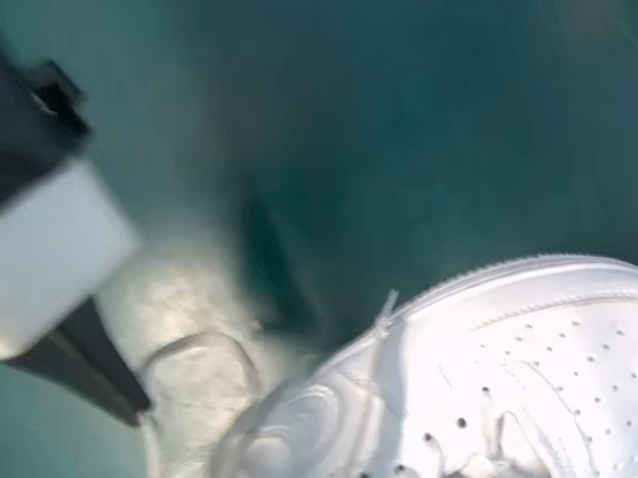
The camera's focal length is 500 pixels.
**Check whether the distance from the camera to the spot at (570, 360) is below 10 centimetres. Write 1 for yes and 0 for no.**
0

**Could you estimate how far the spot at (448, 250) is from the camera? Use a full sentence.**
Relative to the camera, the spot at (448, 250) sits at a depth of 23.8 centimetres.

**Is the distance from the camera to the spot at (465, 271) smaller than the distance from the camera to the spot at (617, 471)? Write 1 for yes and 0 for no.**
0

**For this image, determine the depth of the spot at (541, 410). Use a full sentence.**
The depth of the spot at (541, 410) is 16.3 centimetres.

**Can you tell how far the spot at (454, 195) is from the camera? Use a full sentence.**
The spot at (454, 195) is at a depth of 24.1 centimetres.

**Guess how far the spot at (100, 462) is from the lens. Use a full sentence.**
The spot at (100, 462) lies at roughly 28.9 centimetres from the camera.

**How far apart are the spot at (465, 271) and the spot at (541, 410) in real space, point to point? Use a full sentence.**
Measured in 3D, the distance from the spot at (465, 271) to the spot at (541, 410) is 8.2 centimetres.

